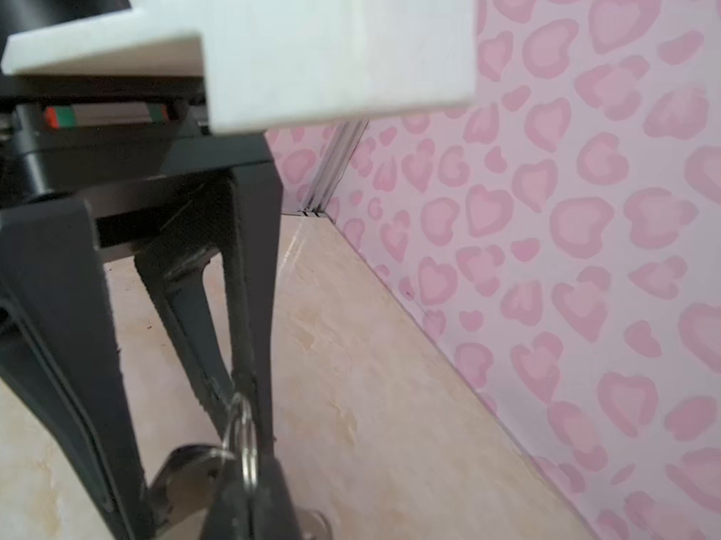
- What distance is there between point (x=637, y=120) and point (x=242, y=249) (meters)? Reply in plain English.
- distance from point (x=637, y=120) to point (x=242, y=249) is roughly 0.623 metres
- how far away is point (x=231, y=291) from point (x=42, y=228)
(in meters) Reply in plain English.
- The distance separating point (x=42, y=228) and point (x=231, y=291) is roughly 0.054 metres.
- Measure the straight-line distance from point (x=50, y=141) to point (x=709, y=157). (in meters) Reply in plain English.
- Point (x=709, y=157) lies at a distance from point (x=50, y=141) of about 0.653 metres.
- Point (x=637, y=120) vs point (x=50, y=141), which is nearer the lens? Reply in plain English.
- The nearer to the camera, of point (x=637, y=120) and point (x=50, y=141), is point (x=50, y=141).
